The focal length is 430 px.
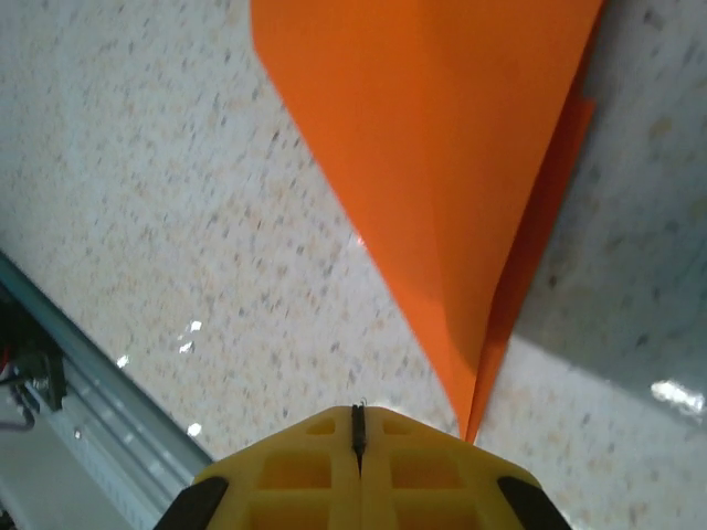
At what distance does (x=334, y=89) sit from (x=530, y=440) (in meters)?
0.109

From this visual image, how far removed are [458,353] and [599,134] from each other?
2.51 inches

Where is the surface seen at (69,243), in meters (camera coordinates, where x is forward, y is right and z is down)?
(0.264, -0.176, -0.016)

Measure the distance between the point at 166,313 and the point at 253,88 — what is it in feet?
0.415

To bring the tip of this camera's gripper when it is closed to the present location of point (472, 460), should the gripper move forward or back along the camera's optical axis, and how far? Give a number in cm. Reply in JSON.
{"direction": "back", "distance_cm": 2.6}

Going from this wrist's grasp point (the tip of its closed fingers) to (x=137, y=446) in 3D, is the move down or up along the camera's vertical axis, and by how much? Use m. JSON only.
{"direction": "down", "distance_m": 0.085}

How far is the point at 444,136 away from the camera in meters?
0.102

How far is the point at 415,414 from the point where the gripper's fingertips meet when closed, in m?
0.050

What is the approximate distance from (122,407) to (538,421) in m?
0.277

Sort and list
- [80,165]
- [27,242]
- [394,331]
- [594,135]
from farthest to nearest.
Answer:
[27,242], [80,165], [394,331], [594,135]

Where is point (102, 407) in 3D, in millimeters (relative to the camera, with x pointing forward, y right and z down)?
(311, -183, 101)

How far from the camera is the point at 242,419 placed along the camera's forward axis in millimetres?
201

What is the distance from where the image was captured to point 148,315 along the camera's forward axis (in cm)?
22.8

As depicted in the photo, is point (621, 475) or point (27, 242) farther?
point (27, 242)

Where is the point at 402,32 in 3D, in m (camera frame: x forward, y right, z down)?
(0.102, 0.011, -0.056)

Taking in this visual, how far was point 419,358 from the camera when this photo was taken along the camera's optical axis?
0.131m

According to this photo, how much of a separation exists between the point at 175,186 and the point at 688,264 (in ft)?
0.574

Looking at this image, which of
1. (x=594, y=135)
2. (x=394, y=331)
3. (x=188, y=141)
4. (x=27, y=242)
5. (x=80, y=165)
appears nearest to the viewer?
(x=594, y=135)

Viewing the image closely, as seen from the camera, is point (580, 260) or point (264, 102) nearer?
point (580, 260)

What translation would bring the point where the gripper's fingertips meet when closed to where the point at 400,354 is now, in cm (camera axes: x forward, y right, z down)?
(4.2, 1.3, -0.8)

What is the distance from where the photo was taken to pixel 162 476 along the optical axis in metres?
0.279

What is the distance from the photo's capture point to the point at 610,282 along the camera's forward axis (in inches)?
3.72

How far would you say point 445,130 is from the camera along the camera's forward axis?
4.00 inches

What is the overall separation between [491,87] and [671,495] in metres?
0.102

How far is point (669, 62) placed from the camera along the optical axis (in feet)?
0.258

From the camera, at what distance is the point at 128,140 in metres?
0.193

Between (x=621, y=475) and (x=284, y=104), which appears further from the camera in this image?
(x=284, y=104)
